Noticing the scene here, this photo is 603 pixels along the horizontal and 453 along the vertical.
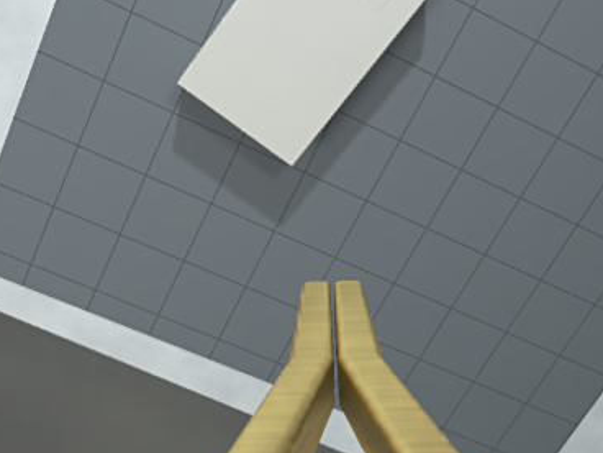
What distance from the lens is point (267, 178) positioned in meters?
0.451

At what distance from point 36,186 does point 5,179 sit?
0.018 m

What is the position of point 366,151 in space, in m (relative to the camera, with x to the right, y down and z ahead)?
(0.038, -0.044, 0.447)

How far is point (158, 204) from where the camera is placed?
456 millimetres

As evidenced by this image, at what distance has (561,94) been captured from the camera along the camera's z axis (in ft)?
1.434

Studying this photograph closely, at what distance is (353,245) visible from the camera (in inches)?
18.51

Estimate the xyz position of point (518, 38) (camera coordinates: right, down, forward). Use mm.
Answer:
(123, -106, 424)

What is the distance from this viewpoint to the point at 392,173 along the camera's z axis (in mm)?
453

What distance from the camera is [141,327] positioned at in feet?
1.601

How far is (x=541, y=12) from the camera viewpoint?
0.419 meters

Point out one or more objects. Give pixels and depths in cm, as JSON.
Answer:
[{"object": "box", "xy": [307, 30], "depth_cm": 38.2}]

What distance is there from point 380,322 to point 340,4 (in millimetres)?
211

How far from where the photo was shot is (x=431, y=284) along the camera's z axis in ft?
1.583
